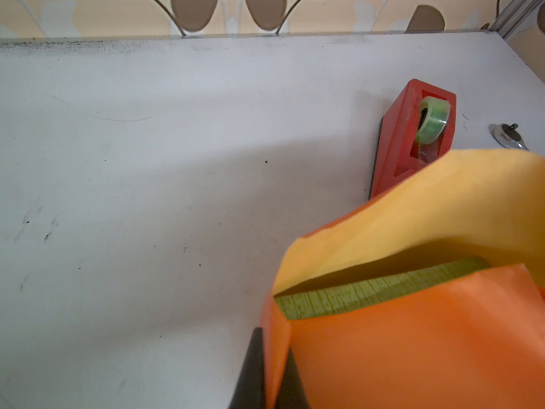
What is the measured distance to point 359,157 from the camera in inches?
12.38

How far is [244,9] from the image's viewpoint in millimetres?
385

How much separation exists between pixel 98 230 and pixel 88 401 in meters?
0.133

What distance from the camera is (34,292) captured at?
0.665 feet

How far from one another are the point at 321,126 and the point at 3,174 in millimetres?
365

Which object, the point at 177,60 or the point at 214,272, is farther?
the point at 177,60

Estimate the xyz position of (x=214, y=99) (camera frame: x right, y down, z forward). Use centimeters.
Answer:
(-7.9, -13.4, 32.3)

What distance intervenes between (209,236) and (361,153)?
0.219m

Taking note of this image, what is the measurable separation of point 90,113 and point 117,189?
0.111 meters

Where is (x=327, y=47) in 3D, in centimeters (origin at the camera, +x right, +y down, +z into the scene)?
(9.5, -25.1, 40.7)

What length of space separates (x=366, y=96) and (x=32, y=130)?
1.437 ft

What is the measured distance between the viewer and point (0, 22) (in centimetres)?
32.2

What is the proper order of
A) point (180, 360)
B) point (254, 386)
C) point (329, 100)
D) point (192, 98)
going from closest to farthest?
1. point (254, 386)
2. point (180, 360)
3. point (192, 98)
4. point (329, 100)

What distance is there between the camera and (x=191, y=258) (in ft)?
0.764

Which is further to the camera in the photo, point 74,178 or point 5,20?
point 5,20

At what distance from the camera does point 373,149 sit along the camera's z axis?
1.059ft

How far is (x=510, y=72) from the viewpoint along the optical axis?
0.450m

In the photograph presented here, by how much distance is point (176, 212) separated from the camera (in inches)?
9.83

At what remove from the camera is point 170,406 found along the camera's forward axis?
184 mm

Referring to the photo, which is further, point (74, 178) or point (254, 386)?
point (74, 178)

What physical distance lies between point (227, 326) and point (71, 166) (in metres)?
0.233

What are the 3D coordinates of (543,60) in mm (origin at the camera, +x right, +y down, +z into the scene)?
(561, -278, 494)

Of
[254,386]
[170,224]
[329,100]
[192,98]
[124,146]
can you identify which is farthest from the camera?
[329,100]
